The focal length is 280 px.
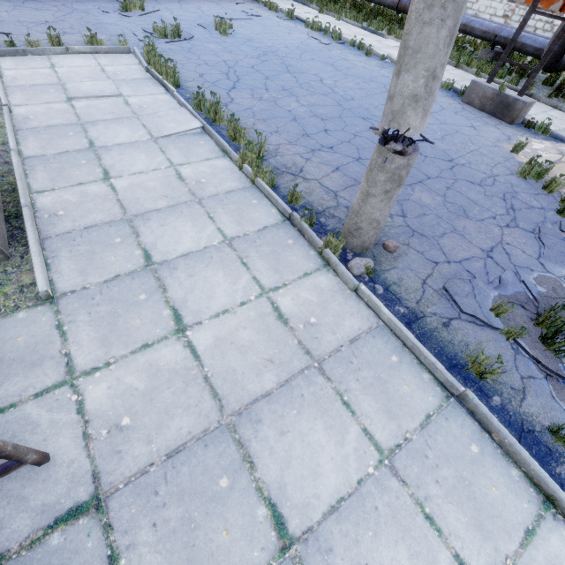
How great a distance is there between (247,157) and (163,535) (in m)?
4.76

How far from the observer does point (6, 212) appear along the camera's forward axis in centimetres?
365

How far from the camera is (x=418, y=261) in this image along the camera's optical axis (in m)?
4.04

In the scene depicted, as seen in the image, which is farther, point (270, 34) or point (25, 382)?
point (270, 34)

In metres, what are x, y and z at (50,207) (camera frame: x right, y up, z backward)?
(-3.12, 1.02, -3.81)

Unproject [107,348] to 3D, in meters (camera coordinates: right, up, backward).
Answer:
(-1.69, -0.63, -2.72)

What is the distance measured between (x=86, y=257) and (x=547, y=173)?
27.9 ft

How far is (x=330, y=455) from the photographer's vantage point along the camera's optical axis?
2.39 meters

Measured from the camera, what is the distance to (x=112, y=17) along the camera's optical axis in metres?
10.0

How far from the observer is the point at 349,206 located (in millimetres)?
4680

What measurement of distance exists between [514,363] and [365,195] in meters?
2.54

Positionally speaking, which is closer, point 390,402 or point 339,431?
point 339,431

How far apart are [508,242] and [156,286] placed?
534 cm

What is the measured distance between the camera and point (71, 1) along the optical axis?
10.7m

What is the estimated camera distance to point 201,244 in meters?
3.73

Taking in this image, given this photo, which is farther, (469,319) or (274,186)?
(274,186)

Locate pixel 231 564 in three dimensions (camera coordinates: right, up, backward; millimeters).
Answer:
(-345, -1917, -1920)

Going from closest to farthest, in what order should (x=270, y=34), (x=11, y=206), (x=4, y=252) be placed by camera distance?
(x=4, y=252) < (x=11, y=206) < (x=270, y=34)

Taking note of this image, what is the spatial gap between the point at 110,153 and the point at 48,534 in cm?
500

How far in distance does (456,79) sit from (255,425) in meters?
13.7

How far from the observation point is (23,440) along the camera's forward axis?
2199 mm

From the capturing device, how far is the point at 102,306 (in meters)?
2.99

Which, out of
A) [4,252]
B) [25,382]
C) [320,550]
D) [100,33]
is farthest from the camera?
[100,33]
